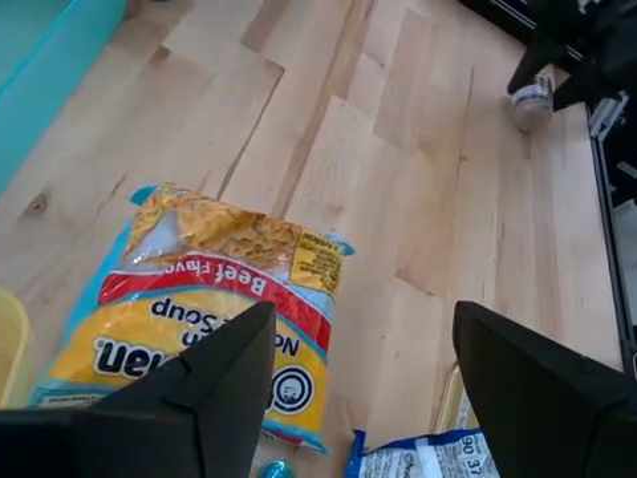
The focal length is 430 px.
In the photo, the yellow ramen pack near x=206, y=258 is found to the left of the gripper.
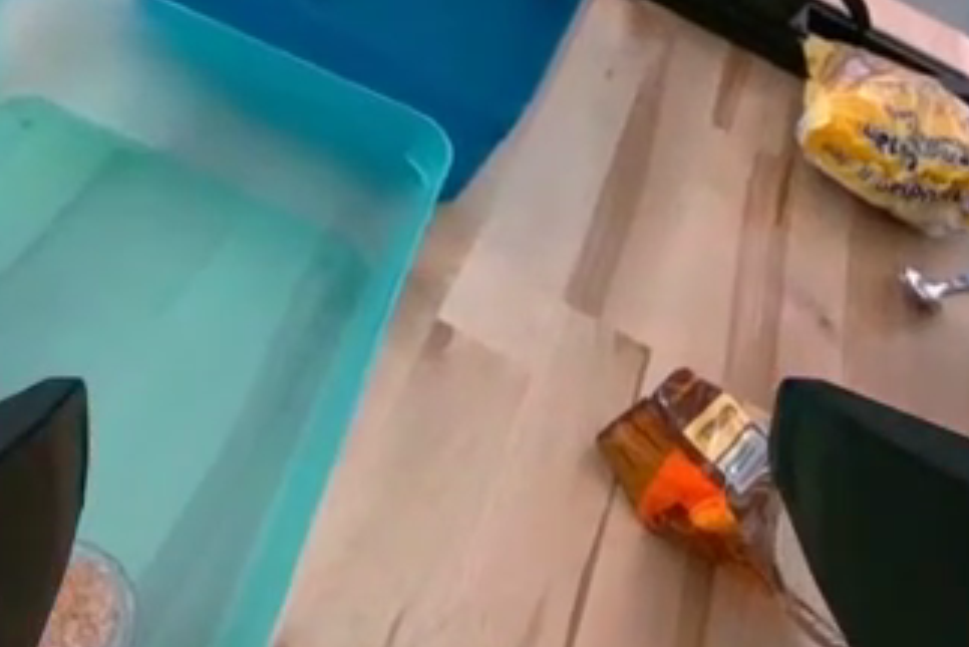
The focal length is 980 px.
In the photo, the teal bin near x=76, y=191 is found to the left of the gripper.
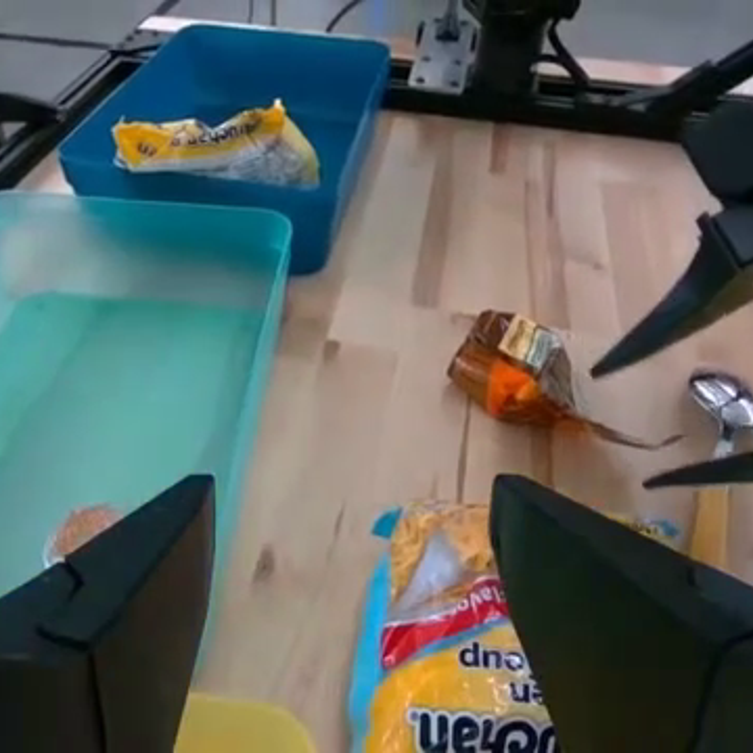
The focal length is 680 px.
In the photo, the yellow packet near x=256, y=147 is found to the left of the gripper.
